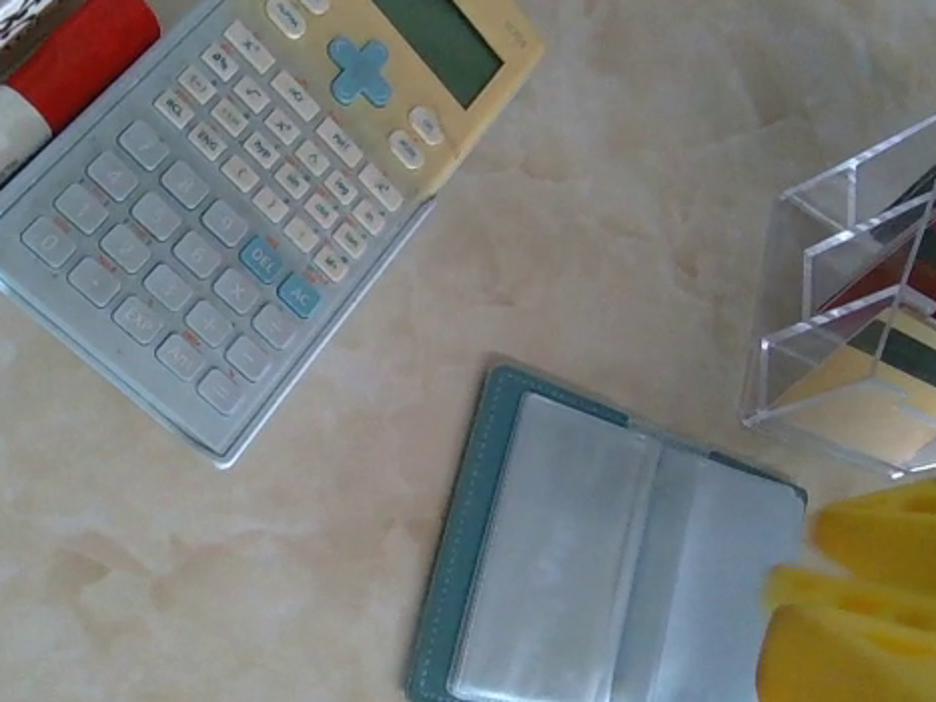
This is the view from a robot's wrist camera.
When the credit cards at x=914, y=277 is pulled away from the pale pocket calculator at x=253, y=187, which side of the credit cards at x=914, y=277 goes last, left or right?
A) left
B) right
Answer: A)
After a left-right mirror of this image, would the pale pocket calculator at x=253, y=187 sit in the right or left half?
A) right
B) left
Answer: A)
If an object at the centre and the credit cards at x=914, y=277 were listed from right to left, would the credit cards at x=914, y=277 be listed before or after the centre object?
A) after
B) before
Answer: B)
